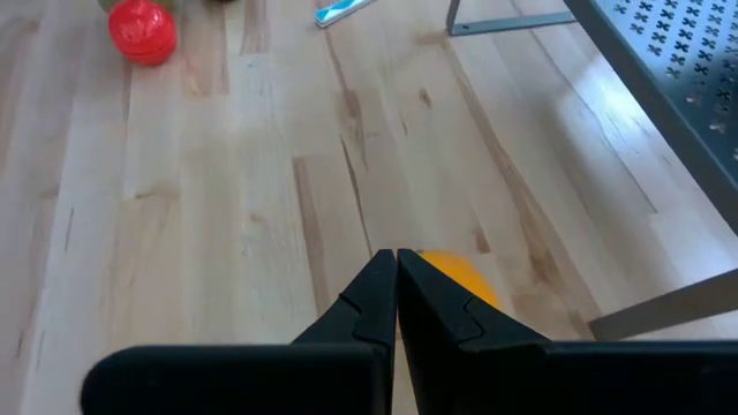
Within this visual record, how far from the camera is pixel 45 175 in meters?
0.290

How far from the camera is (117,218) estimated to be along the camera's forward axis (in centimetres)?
27.5

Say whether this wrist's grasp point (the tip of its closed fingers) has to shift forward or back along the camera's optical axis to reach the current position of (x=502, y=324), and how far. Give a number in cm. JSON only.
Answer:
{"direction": "back", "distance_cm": 4.5}

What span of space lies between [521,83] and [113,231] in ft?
1.204

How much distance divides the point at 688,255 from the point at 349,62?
32.1 cm

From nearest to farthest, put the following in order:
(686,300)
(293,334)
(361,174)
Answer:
(686,300), (293,334), (361,174)

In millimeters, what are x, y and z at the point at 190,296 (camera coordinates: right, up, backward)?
(-118, -61, -251)

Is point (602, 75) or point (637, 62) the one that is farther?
point (602, 75)

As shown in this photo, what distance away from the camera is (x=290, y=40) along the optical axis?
371 mm

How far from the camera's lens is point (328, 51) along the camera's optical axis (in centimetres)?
36.6

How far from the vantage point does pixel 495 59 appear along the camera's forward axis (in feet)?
1.214

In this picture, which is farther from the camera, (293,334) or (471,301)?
(293,334)

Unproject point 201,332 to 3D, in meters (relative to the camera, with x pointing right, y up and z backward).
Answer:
(-0.107, -0.082, -0.241)

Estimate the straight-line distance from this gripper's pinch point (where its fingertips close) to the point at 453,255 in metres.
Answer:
0.163

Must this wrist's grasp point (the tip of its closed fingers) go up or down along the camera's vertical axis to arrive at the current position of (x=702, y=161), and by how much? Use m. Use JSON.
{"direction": "up", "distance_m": 0.037}

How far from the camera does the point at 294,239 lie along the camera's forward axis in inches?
10.76

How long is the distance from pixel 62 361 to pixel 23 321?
41 millimetres

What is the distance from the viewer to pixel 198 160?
0.301m

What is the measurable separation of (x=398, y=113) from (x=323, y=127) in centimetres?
6.7

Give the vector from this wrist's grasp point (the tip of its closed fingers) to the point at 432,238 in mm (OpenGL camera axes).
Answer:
(38, -6, -169)

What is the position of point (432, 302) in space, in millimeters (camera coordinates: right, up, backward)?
(13, -19, -73)

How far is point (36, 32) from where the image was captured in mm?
362

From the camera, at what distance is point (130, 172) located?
29.4cm

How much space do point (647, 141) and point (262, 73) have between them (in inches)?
13.85

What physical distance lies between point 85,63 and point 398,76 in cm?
29.1

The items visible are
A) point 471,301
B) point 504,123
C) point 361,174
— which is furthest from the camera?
point 504,123

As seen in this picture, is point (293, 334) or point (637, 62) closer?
point (637, 62)
